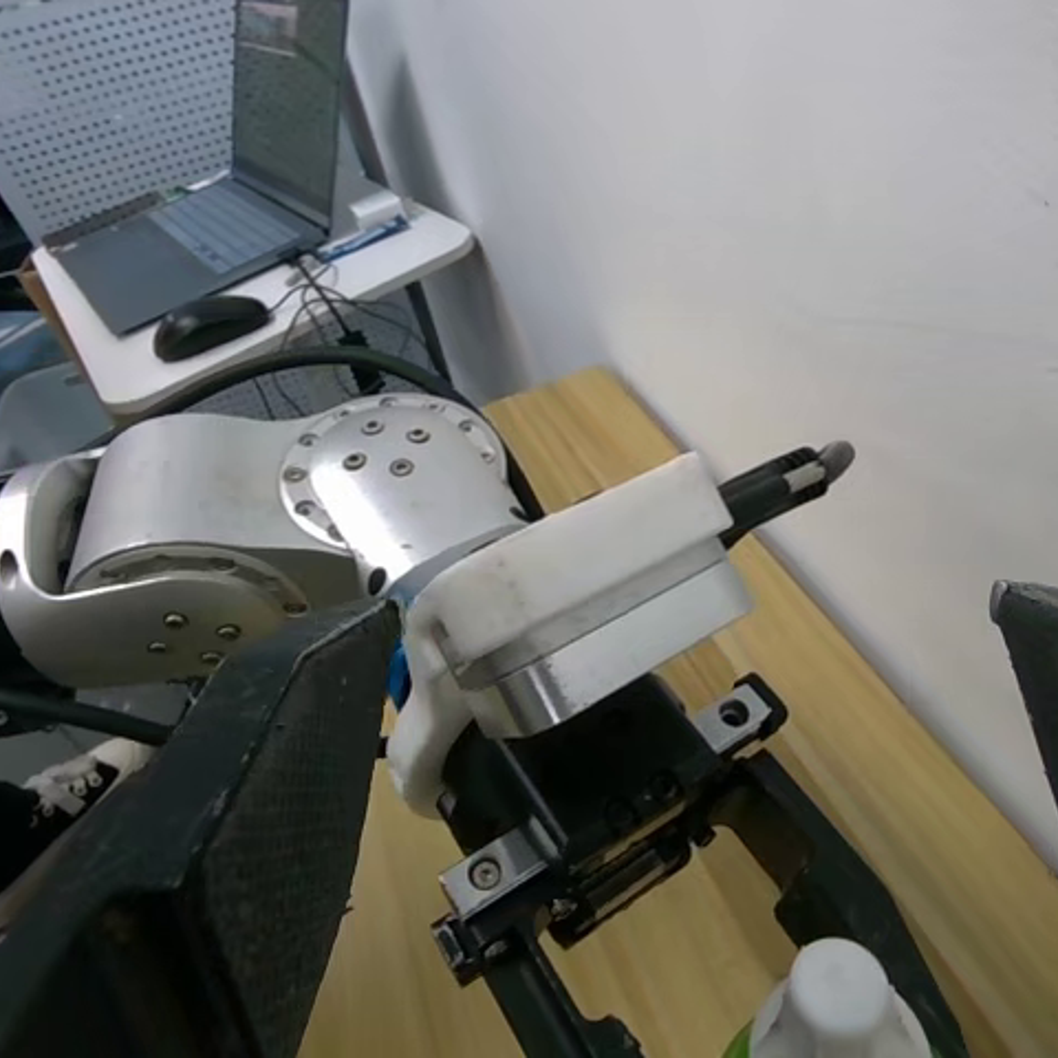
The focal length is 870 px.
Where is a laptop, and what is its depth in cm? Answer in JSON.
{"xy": [212, 221], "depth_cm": 94.2}
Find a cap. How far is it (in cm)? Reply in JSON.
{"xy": [827, 1017], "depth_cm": 10.7}
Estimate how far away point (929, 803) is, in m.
0.329
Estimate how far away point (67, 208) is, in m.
1.097
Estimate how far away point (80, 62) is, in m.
1.029
